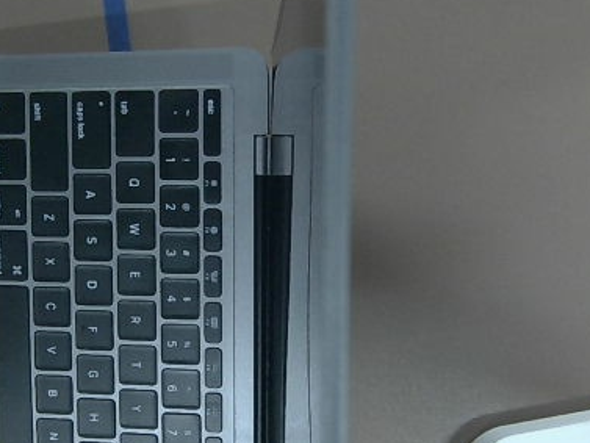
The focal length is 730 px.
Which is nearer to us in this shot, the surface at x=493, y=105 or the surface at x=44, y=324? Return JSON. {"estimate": "surface at x=44, y=324"}
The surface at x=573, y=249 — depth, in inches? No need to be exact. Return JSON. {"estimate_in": 15}
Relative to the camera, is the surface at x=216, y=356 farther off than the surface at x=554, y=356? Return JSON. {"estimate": false}
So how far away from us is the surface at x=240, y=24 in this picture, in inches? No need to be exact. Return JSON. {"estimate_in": 14}
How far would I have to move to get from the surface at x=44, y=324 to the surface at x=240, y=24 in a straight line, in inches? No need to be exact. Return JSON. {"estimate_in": 7}
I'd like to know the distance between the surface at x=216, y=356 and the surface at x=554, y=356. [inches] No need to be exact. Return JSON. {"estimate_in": 7}
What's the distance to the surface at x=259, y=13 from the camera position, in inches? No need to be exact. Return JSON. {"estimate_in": 14}
